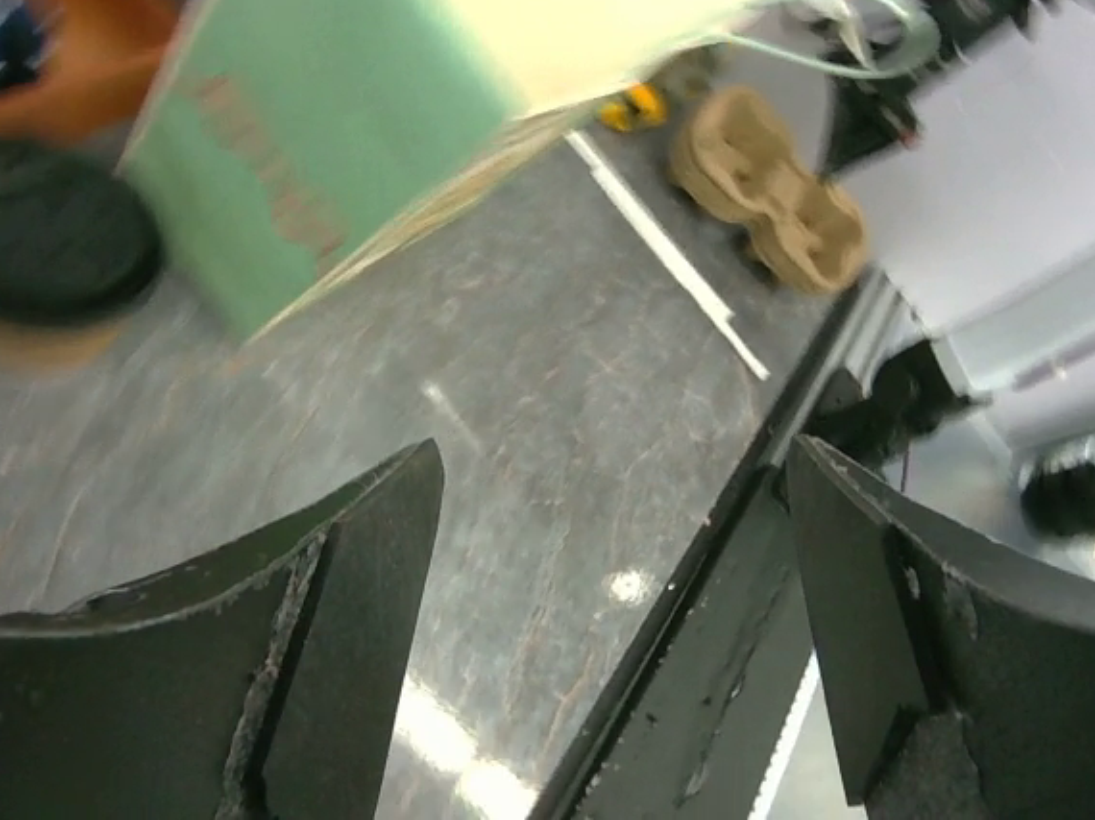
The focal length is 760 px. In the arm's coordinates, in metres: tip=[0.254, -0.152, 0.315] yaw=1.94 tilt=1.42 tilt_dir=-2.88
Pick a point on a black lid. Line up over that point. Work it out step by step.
Black lid: pixel (77, 239)
Where the gripper would land: (272, 651)
Offset right in the image ≈ -0.125 m
Offset up in the image ≈ 0.133 m
Image right, in the arm's axes = (cos(yaw), sin(yaw)) = (cos(1.94), sin(1.94)) = (-0.361, 0.933)
Image up, in the arm's axes = (-sin(yaw), cos(yaw)) = (-0.933, -0.361)
Move = offset right * image right + offset up * image up = -0.125 * (-0.361, 0.933) + 0.133 * (-0.933, -0.361) = (-0.079, -0.165) m
Target = tip + move = (0.254, -0.152) + (-0.079, -0.165) = (0.175, -0.317) m
Distance to move = sqrt((-0.079)^2 + (-0.165)^2) = 0.183 m
Lined up before the move (within 0.02 m)? 0.183 >= 0.02, so no
